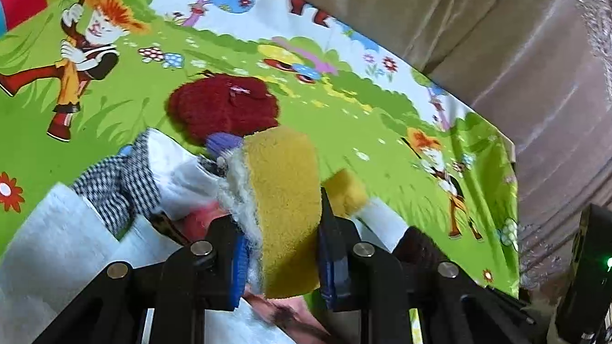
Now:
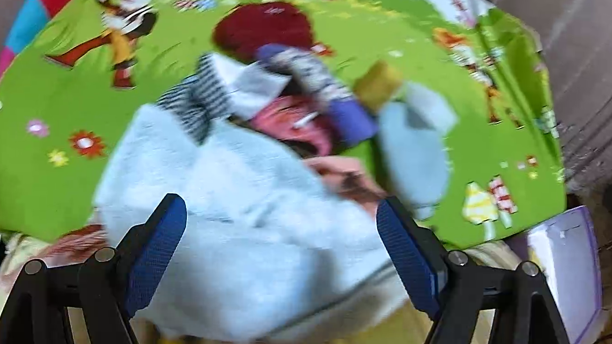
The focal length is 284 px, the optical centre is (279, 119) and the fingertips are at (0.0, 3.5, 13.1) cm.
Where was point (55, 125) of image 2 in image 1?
out of view
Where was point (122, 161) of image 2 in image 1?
[23, 242]
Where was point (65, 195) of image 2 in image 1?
out of view
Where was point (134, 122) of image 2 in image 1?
[47, 198]
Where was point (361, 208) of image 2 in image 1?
[293, 341]
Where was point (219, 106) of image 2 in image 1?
[145, 203]
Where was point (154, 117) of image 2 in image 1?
[65, 202]
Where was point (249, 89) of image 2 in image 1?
[185, 185]
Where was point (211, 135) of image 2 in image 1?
[131, 233]
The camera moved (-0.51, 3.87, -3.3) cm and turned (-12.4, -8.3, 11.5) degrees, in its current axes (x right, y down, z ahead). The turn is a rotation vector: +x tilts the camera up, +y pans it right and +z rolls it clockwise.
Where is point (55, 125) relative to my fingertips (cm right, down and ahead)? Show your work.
In image 1: out of view, so can't triangulate
Depth: about 19.5 cm
Right of the camera: about -20.0 cm
Down from the camera: about 0.5 cm
Offset = (right, down, depth) - fingertips = (-20.0, 0.5, 19.5) - (0.0, 3.5, 13.1) = (-20.0, -3.0, 6.4) cm
Between the fingers? no
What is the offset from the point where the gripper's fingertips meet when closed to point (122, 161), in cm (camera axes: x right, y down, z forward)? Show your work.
In image 1: (23, 242)
Lens distortion: too large to triangulate
Depth: about 15.2 cm
Right of the camera: about -9.5 cm
Down from the camera: about 2.5 cm
Offset = (right, down, depth) - fingertips = (-9.5, 2.5, 15.2) - (0.0, 3.5, 13.1) = (-9.5, -1.0, 2.1) cm
Between the fingers? no
